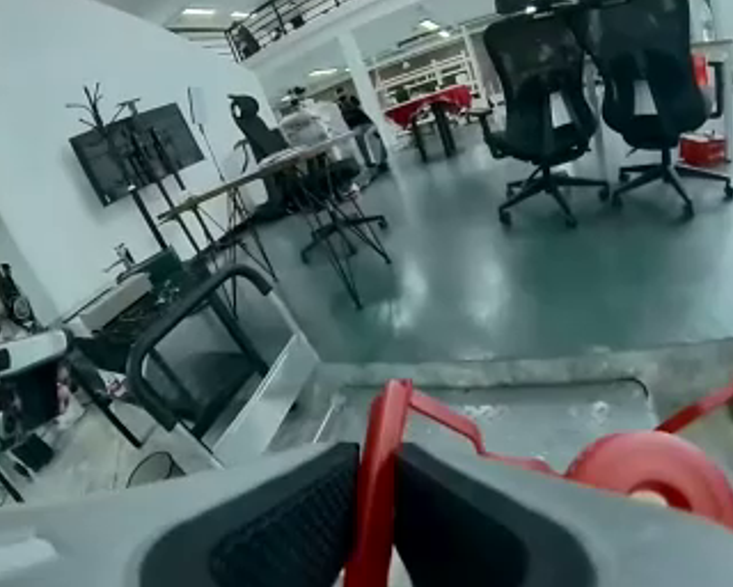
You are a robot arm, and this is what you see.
Question: Say the depth of the spot at x=182, y=207.
Answer: approximately 1.59 meters

Question: What's the depth to the spot at x=335, y=436?
Answer: approximately 1.18 meters

Question: Which is closer: the spot at x=385, y=81, the spot at x=259, y=315?
Answer: the spot at x=259, y=315

Question: Need depth of the spot at x=243, y=193 from the camera.
Answer: approximately 4.05 meters

Question: Distance of the spot at x=259, y=315 relative to the spot at x=182, y=207?
Answer: approximately 0.72 meters

